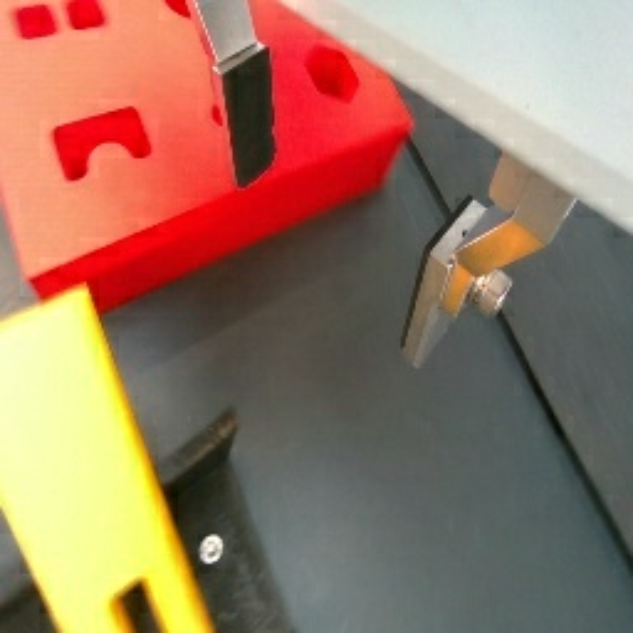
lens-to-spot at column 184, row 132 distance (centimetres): 20.7
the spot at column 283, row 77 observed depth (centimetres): 23.7
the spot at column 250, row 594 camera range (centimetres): 18.8
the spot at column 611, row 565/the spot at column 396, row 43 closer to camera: spot at column 396, row 43
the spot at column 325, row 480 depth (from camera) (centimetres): 22.1
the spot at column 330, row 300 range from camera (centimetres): 25.7
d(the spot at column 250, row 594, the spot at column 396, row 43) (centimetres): 18.8
